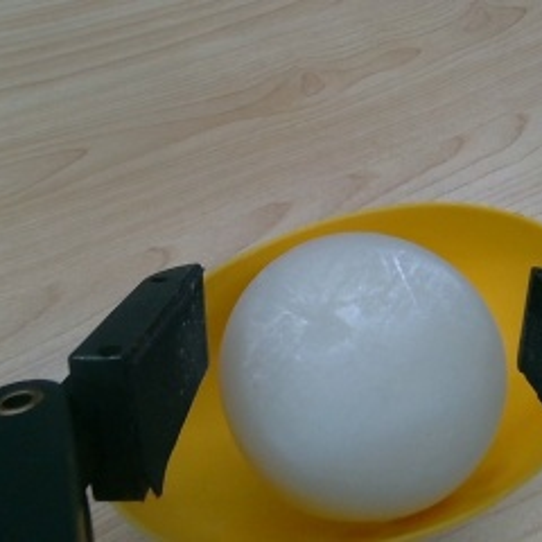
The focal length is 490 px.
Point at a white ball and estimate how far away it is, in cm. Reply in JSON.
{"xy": [364, 366], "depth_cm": 10.2}
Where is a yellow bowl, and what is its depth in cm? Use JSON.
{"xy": [511, 247], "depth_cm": 13.5}
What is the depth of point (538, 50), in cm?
24.2
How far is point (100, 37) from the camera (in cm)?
24.3
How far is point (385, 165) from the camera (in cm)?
20.8
